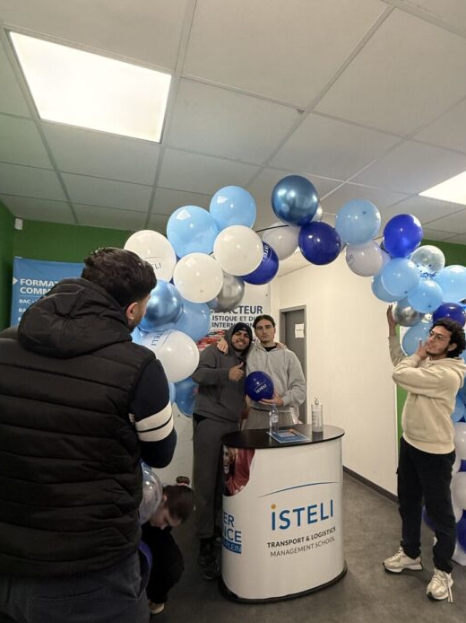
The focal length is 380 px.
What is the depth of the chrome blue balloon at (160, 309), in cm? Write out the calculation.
Endpoints: (164, 281), (145, 331)
True size ≈ 27.6 cm
Size in pixels = sqrt((164 - 145)^2 + (331 - 281)^2) = 53 px
Depth = focal length * true size / size in pixels = 380 * 27.6 / 53 = 197.9 cm
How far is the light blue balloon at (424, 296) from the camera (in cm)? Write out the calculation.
Endpoints: (437, 283), (414, 310)
True size ≈ 23.3 cm
Size in pixels = sqrt((437 - 414)^2 + (310 - 283)^2) = 35 px
Depth = focal length * true size / size in pixels = 380 * 23.3 / 35 = 253.0 cm
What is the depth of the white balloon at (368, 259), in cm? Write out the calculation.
Endpoints: (344, 257), (386, 257)
True size ≈ 27.0 cm
Size in pixels = 386 - 344 = 42 px
Depth = focal length * true size / size in pixels = 380 * 27.0 / 42 = 244.3 cm
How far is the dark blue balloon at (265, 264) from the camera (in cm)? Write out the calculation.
Endpoints: (271, 247), (250, 285)
True size ≈ 26.8 cm
Size in pixels = sqrt((271 - 250)^2 + (285 - 247)^2) = 43 px
Depth = focal length * true size / size in pixels = 380 * 26.8 / 43 = 236.8 cm
